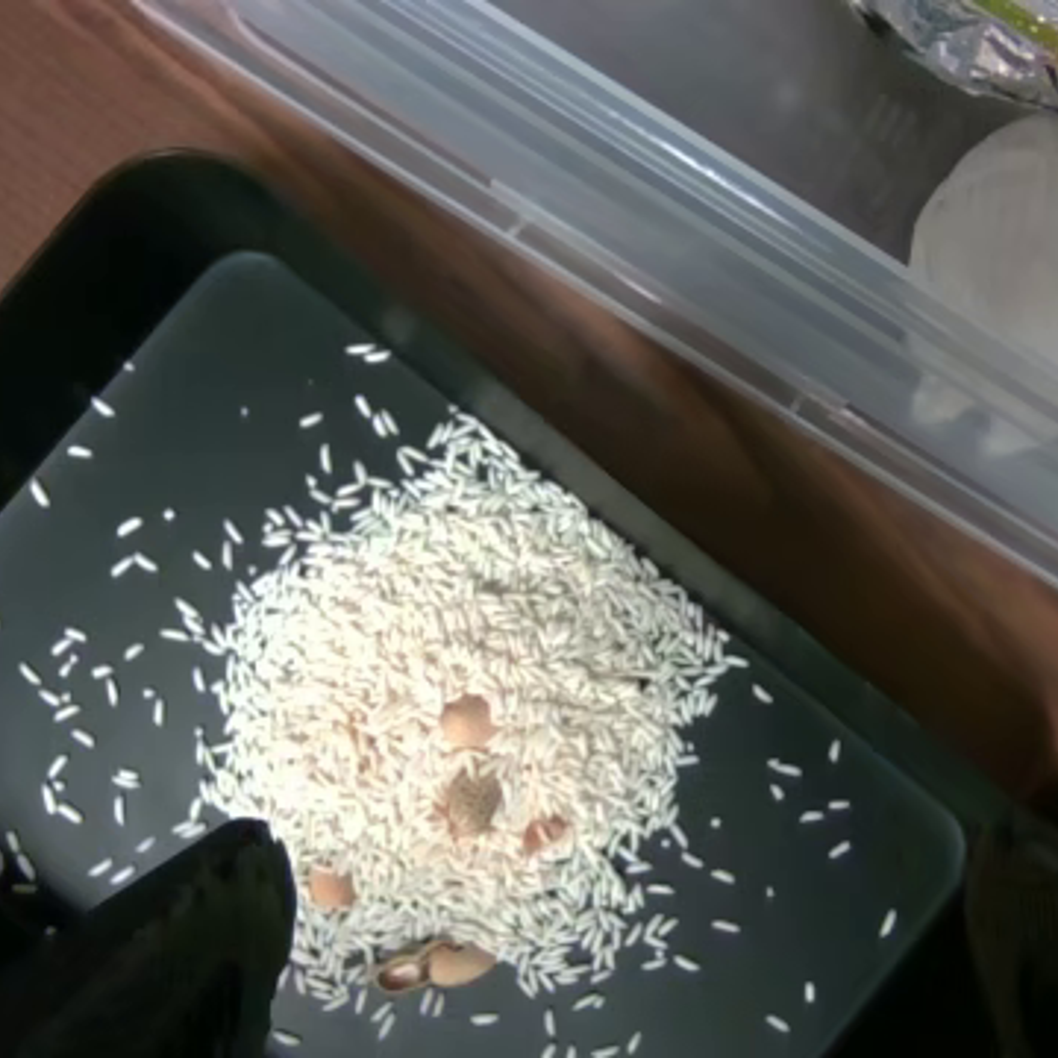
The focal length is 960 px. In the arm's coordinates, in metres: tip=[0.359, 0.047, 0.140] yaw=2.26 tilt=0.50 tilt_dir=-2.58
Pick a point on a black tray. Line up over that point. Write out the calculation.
Black tray: at (174, 274)
Going straight down, the gripper lands at: (575, 689)
Offset right in the picture ≈ -0.101 m
Offset up in the picture ≈ 0.101 m
Picture right, in the arm's axes = (cos(yaw), sin(yaw)) = (cos(2.26), sin(2.26)) = (-0.636, 0.772)
Picture up, in the arm's axes = (-sin(yaw), cos(yaw)) = (-0.772, -0.636)
Move = offset right × picture right + offset up × picture up = -0.101 × (-0.636, 0.772) + 0.101 × (-0.772, -0.636) = (-0.014, -0.142) m
Target = tip + move = (0.359, 0.047) + (-0.014, -0.142) = (0.345, -0.095) m
Distance to move = √((-0.014)² + (-0.142)²) = 0.143 m
Lined up to begin with (within 0.02 m)? 0.143 ≥ 0.02, so no
